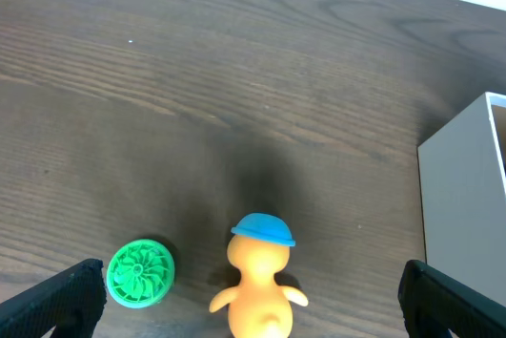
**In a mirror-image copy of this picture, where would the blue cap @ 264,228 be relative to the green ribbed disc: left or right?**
left

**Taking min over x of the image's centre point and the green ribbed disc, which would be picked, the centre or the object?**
the object

